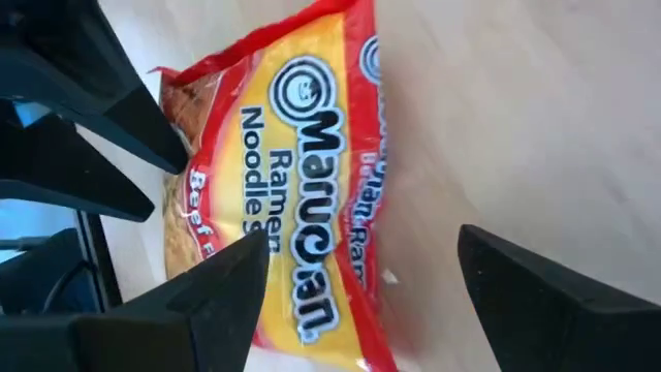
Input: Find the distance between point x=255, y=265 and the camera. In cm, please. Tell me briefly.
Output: Somewhere near 8.6 centimeters.
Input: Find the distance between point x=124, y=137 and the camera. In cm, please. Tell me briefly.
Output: Somewhere near 13.0 centimeters.
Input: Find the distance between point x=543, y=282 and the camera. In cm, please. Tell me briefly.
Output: Somewhere near 6.8 centimeters.
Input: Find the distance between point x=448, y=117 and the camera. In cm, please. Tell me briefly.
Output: Somewhere near 12.0 centimeters.
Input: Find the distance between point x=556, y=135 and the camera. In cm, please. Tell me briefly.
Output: Somewhere near 10.3 centimeters.
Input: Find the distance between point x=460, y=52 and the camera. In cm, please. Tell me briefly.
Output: Somewhere near 11.8 centimeters.
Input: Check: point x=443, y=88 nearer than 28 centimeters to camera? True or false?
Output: true
